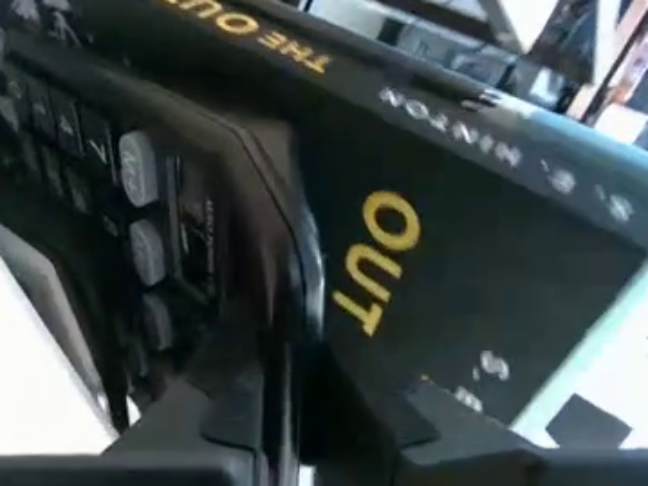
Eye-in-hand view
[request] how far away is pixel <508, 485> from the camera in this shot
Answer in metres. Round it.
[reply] 0.04 metres.
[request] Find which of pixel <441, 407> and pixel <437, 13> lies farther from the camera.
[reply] Pixel <437, 13>.
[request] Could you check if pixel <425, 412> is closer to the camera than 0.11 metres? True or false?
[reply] True.
